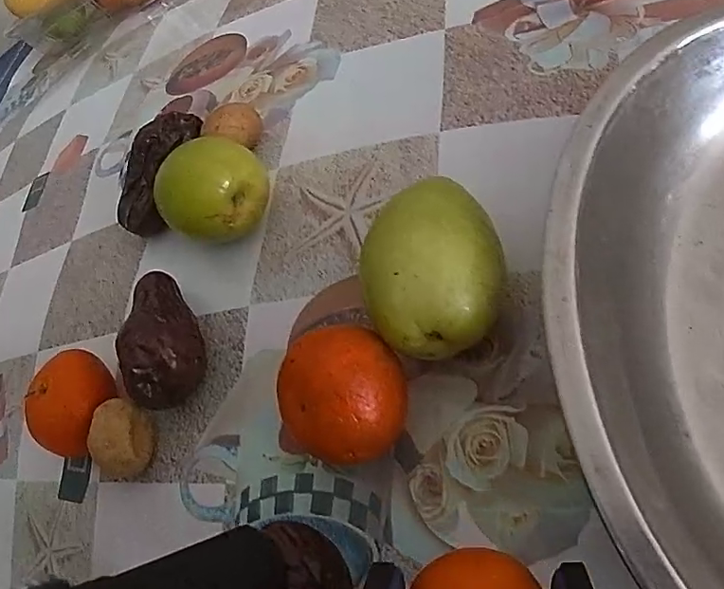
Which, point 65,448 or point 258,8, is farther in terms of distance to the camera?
point 258,8

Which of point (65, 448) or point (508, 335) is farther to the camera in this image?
point (65, 448)

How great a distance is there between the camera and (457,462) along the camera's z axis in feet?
0.487

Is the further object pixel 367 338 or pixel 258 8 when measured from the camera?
pixel 258 8

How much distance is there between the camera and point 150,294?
20.0 cm

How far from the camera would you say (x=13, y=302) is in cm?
29.0

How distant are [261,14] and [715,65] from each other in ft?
0.773

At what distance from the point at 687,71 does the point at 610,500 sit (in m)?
0.129

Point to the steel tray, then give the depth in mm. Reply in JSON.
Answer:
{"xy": [674, 73], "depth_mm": 146}

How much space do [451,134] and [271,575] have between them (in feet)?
0.508

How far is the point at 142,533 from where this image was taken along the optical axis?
0.182m

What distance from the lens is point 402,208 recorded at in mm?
152

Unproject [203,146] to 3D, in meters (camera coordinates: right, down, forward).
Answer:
(-0.059, -0.056, 0.204)

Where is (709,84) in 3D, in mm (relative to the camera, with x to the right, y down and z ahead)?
(101, -71, 149)

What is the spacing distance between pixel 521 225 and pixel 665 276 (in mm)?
47

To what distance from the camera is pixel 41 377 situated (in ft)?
0.646

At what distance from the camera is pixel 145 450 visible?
186 millimetres

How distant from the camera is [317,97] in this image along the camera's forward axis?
0.793 ft
